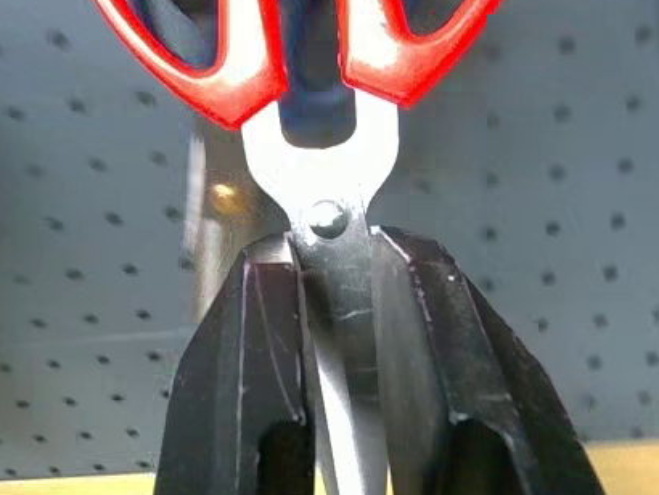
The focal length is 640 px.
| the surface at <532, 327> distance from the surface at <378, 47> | 21 cm |
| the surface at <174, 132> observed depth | 23 cm |
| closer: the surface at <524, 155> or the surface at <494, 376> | the surface at <494, 376> |
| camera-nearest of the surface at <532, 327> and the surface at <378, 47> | the surface at <378, 47> |
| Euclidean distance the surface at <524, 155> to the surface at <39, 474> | 29 cm |
